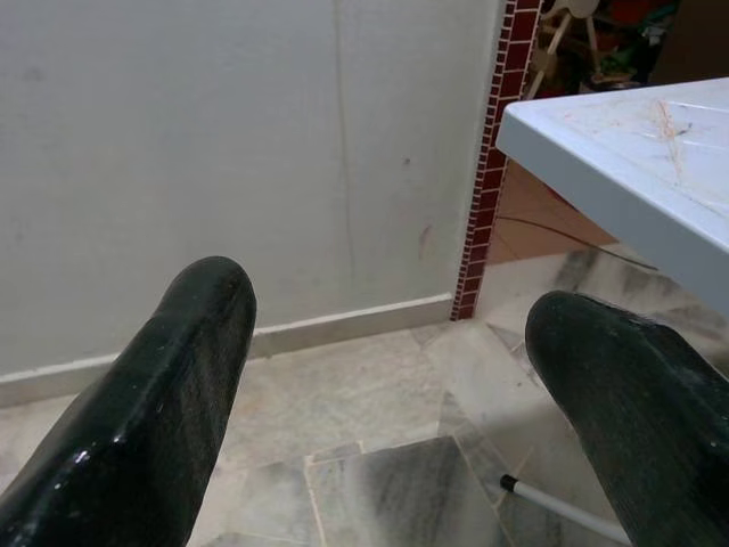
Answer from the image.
Tell which is farther away: the surface at (447, 180) or the surface at (17, 220).
the surface at (447, 180)

Distance from camera to the surface at (455, 282): does it exceed 200 cm?
no

Estimate the true distance between the surface at (247, 335) and the surface at (455, 282). Use cm.
about 113.4 cm

The surface at (55, 211) closer than the surface at (247, 335)?
no

Compare the depth of the surface at (702, 189) and the surface at (419, 252). Which is farther?
the surface at (419, 252)

